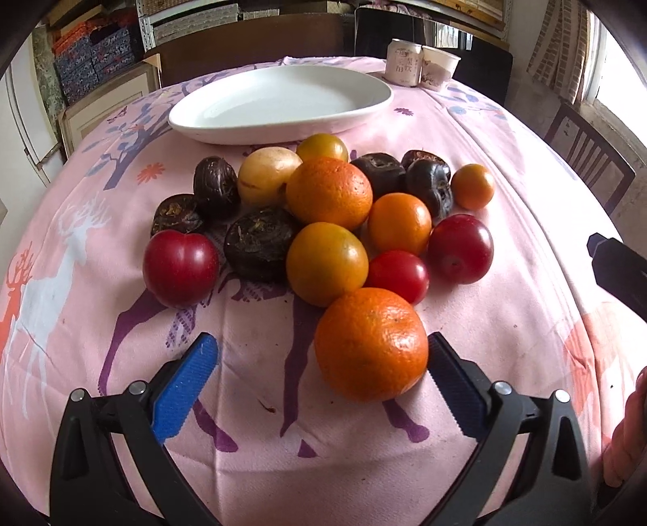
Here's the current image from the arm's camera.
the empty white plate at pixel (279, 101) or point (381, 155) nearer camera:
Point (381, 155)
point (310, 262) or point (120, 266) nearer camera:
Point (310, 262)
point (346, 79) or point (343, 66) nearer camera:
Point (346, 79)
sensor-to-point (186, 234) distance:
108 millimetres
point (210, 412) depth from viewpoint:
93 millimetres
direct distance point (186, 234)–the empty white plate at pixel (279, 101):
250 millimetres
